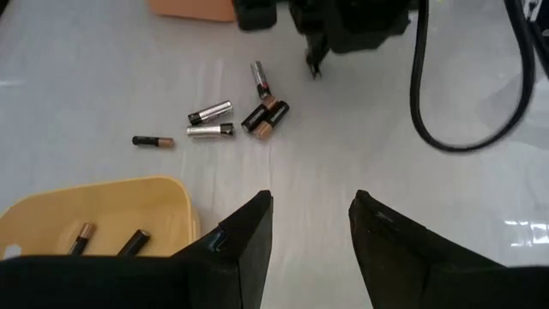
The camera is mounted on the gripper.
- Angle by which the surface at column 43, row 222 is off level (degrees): 78
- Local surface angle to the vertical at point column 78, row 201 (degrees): 13
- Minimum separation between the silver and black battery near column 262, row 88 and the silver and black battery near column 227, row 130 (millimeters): 47
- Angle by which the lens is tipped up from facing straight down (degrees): 24
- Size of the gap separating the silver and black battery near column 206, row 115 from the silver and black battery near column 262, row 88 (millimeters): 33
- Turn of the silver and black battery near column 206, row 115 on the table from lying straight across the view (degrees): 26
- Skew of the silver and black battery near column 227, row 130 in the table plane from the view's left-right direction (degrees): 1
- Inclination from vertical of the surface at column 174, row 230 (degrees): 89
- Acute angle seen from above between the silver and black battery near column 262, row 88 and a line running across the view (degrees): 74
